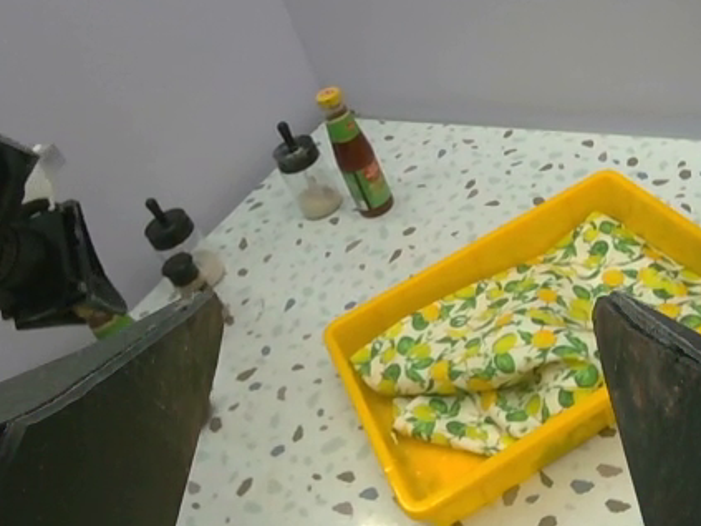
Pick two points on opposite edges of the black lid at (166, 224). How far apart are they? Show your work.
Actual span ≈ 6.0 cm
Endpoints: (148, 224), (193, 226)
Span in the image = √((193 − 148)² + (226 − 224)²) = 45 px
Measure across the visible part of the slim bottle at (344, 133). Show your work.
Actual span ≈ 19.0 cm
Endpoints: (325, 88), (380, 215)
Span in the image = √((380 − 325)² + (215 − 88)²) = 138 px
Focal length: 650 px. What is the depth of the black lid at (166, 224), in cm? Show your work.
Distance from the camera = focal length × actual span / span in the image = 650 × 6.0 / 45 = 86.7 cm
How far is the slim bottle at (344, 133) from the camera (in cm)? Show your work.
Distance from the camera = focal length × actual span / span in the image = 650 × 19.0 / 138 = 89.5 cm
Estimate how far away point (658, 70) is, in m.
0.827
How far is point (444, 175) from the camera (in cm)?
94.2
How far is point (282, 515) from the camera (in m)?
0.606
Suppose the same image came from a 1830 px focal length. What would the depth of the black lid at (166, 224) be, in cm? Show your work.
Distance from the camera = focal length × actual span / span in the image = 1830 × 6.0 / 45 = 244.0 cm
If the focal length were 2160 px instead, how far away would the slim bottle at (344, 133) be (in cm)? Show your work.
Distance from the camera = focal length × actual span / span in the image = 2160 × 19.0 / 138 = 297.4 cm
